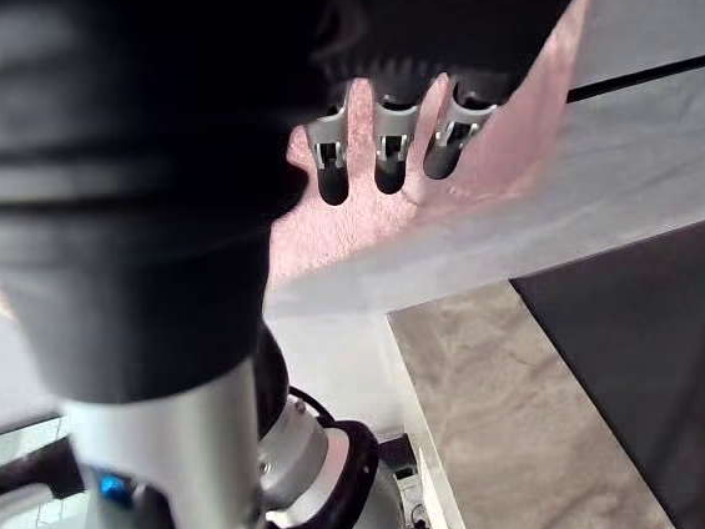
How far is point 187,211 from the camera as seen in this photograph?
2.80 inches

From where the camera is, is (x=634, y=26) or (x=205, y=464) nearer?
(x=205, y=464)

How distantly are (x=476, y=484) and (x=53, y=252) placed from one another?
0.364 m

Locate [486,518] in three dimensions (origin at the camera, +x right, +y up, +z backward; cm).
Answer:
(11.1, -21.1, -31.5)

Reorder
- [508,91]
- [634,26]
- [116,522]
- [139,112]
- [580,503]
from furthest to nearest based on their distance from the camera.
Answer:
[580,503], [634,26], [116,522], [508,91], [139,112]

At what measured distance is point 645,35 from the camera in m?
0.236

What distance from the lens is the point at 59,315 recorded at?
83mm

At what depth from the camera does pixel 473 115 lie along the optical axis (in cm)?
15.4

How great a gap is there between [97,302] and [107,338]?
0.012 meters

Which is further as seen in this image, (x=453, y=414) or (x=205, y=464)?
(x=453, y=414)

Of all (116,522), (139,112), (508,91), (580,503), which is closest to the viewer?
(139,112)

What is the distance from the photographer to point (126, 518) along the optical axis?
14.0 cm

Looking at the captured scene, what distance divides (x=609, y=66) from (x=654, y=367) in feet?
0.993

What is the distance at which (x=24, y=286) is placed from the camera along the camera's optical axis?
3.12 inches

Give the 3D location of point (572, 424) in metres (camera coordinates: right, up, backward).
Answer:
(0.206, -0.151, -0.358)

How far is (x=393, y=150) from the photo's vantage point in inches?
7.15

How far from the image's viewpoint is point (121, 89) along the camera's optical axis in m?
0.056

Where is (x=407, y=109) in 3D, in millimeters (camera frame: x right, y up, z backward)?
(22, 62, -152)

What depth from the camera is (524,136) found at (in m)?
0.284

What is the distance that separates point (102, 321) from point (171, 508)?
9.4 cm

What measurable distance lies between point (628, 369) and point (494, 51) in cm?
42.7

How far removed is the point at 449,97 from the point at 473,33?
9.3 cm
